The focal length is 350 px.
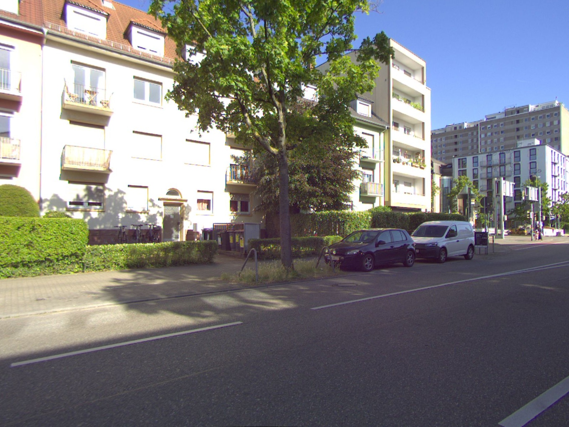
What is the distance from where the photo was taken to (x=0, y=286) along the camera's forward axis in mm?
8148

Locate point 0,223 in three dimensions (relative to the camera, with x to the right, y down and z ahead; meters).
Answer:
(-7.97, 0.27, 9.40)

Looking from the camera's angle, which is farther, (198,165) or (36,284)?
(198,165)

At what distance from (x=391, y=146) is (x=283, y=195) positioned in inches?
1082

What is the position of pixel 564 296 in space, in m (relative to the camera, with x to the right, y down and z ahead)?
(5.61, 1.60, 7.35)

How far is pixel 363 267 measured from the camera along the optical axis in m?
12.4

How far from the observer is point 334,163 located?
20.6 metres

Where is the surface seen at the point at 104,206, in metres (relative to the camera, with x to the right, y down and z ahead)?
(-9.63, -0.34, 18.16)

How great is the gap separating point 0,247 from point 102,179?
30.0 feet

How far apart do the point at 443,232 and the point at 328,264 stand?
625 centimetres

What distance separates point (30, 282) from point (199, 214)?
1298cm

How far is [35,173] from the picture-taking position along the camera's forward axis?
16.3 m

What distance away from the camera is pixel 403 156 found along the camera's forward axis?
37518 mm

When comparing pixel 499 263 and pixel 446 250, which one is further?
pixel 446 250

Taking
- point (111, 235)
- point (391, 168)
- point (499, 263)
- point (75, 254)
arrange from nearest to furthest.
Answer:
point (75, 254) → point (499, 263) → point (111, 235) → point (391, 168)

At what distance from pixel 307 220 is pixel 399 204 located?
17.3m

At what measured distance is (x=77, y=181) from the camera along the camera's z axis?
17.5 m

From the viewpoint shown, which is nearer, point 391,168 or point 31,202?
point 31,202

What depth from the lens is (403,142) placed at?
35.0 m

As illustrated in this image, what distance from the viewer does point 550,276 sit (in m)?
10.1

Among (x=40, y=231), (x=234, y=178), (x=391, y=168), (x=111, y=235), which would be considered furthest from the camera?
(x=391, y=168)

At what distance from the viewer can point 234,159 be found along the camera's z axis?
2354cm

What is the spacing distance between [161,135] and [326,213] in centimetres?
1053
